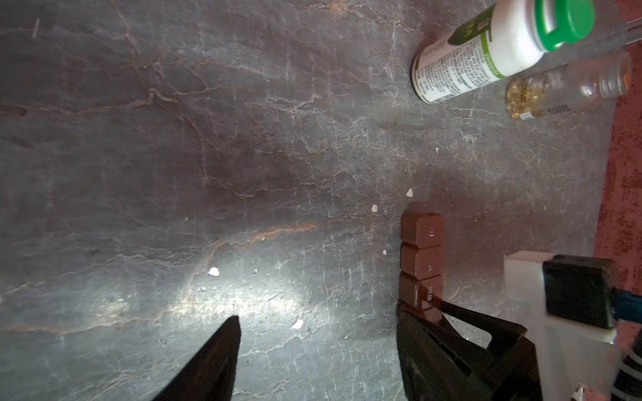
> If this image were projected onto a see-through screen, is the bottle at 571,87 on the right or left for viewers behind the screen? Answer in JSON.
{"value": "left"}
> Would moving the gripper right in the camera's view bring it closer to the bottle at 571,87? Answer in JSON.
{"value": "yes"}
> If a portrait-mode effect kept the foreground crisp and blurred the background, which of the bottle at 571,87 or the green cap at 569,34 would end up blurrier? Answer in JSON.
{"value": "the bottle"}
